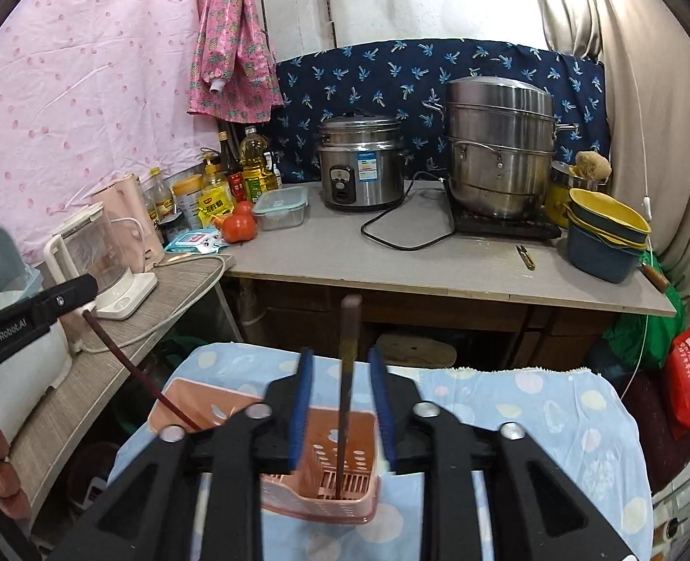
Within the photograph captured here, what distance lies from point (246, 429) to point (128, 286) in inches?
23.51

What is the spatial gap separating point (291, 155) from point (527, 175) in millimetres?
869

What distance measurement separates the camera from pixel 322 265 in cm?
57.4

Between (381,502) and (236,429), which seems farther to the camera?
(381,502)

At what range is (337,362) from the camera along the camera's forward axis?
405mm

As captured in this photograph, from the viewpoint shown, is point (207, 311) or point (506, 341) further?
point (506, 341)

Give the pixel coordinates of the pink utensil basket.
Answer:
(325,493)

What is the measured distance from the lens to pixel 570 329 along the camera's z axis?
0.56m

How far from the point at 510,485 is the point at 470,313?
2.014ft

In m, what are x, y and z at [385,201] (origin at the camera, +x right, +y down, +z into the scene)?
(0.112, -0.217, 0.768)

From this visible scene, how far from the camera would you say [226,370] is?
1.257 ft

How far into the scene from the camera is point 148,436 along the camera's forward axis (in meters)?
0.30

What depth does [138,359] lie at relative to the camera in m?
0.36

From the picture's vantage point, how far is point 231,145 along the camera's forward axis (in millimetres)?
842

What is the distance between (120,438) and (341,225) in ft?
2.60

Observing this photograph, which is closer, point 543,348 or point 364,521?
point 364,521

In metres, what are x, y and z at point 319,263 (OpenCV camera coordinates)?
(-0.052, -0.035, 0.584)

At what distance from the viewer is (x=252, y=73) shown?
2.448 ft
